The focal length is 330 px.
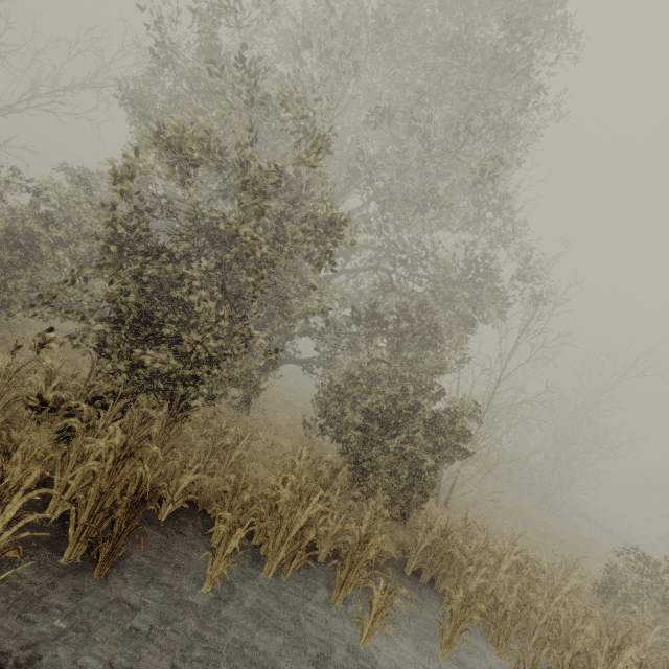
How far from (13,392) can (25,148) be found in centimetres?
1269

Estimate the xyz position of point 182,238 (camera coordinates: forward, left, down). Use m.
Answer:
(6.58, 2.99, -1.88)

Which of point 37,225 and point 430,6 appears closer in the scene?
point 37,225

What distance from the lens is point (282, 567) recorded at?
6133mm

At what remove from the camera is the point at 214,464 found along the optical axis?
7730mm

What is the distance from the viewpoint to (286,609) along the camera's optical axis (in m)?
5.24

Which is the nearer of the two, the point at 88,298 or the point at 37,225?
the point at 88,298

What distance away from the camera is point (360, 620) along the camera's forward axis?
521 cm

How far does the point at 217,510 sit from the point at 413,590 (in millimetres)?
4825

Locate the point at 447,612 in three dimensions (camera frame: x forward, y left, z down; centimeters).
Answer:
(720, -244, 597)

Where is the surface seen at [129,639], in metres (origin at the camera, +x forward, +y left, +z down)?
(3.79, 2.33, 3.46)

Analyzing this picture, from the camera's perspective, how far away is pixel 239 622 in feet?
15.3

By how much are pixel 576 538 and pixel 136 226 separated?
26.2 meters

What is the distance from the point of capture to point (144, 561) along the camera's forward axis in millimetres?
4859

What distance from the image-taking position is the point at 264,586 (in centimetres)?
548

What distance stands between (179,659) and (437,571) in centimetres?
613

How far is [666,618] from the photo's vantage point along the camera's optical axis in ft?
29.1

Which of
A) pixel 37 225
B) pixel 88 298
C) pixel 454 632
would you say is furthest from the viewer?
pixel 37 225

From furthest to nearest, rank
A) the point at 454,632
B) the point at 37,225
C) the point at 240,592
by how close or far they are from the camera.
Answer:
1. the point at 37,225
2. the point at 454,632
3. the point at 240,592

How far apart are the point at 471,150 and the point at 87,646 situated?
12.4 meters

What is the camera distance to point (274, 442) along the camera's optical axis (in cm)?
1178

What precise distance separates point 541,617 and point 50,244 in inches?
602

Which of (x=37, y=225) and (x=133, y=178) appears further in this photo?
(x=37, y=225)
